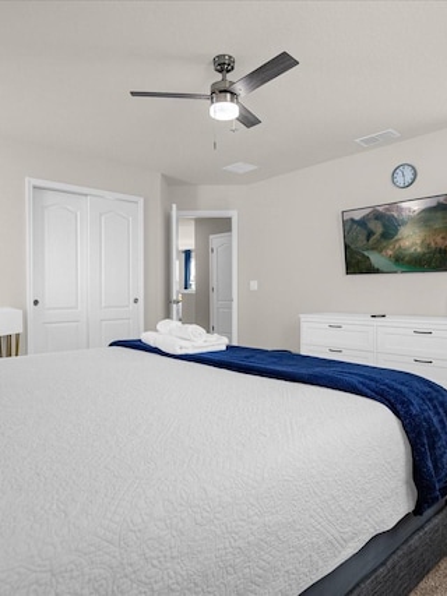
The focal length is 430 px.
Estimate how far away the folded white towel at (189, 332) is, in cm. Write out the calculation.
Edges: (171, 328), (208, 335)
Physical size ≈ 21.4 cm
Apparent size = √((208 - 171)² + (335 - 328)²) = 38 px
Depth = focal length · physical size / apparent size = 430 · 21.4 / 38 = 242.2 cm
